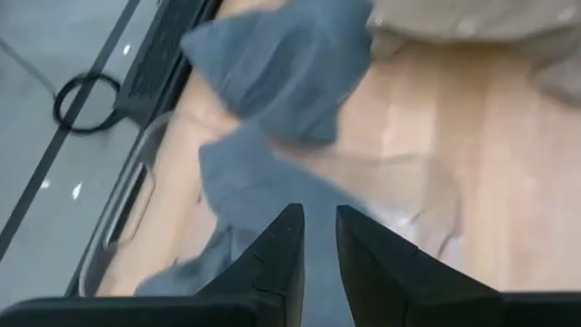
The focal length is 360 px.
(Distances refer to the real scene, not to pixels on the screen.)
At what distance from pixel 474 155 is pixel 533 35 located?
0.116 metres

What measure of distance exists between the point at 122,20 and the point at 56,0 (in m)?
0.578

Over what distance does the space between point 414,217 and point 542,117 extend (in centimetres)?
16.1

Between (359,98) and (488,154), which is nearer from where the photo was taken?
(488,154)

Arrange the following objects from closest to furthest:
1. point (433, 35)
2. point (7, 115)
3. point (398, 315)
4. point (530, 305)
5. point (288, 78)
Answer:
point (530, 305) < point (398, 315) < point (433, 35) < point (288, 78) < point (7, 115)

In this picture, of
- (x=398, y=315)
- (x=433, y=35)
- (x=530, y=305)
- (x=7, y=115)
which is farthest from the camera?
(x=7, y=115)

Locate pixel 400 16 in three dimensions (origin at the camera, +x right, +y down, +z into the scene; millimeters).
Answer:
(103, -138, 335)

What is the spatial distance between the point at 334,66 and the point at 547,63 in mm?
213

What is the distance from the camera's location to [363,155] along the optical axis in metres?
0.377

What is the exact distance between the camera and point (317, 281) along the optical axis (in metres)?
0.287

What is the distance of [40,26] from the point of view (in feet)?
6.593

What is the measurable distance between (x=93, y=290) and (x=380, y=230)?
15.09 inches

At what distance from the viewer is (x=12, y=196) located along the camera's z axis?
1.594 meters

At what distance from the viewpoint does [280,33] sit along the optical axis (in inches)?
14.82

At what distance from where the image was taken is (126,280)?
1.230 feet

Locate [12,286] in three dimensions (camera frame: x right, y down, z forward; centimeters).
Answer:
(-112.3, 49.7, 142.4)

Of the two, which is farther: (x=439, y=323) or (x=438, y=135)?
(x=438, y=135)

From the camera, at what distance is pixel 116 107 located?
2.795ft

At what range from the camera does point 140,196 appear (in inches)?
16.05

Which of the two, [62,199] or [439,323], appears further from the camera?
[62,199]

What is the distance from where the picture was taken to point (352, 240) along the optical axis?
84mm

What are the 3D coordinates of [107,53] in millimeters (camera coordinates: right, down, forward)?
(-946, -564, 1805)

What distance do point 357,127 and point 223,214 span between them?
0.610ft
